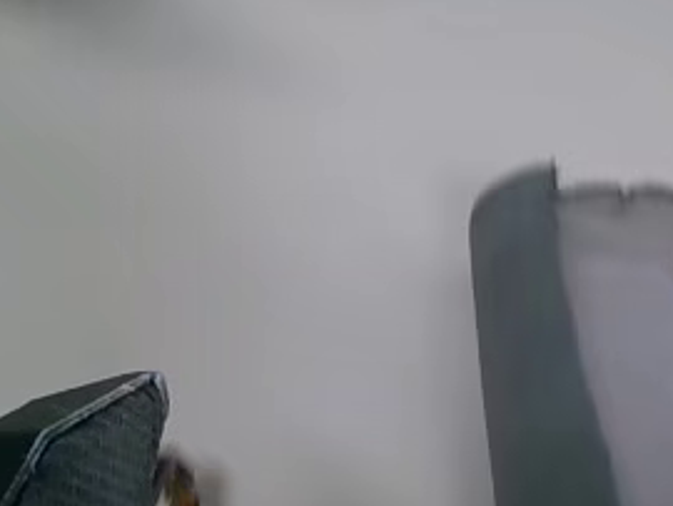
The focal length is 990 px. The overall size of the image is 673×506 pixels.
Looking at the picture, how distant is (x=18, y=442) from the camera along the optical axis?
74mm

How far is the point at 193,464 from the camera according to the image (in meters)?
0.20

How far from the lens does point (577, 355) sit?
184 mm

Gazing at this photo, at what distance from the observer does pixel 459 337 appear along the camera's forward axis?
0.763 feet

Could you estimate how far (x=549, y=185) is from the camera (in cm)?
22.6

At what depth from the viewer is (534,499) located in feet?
0.57

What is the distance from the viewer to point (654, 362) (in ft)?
0.74
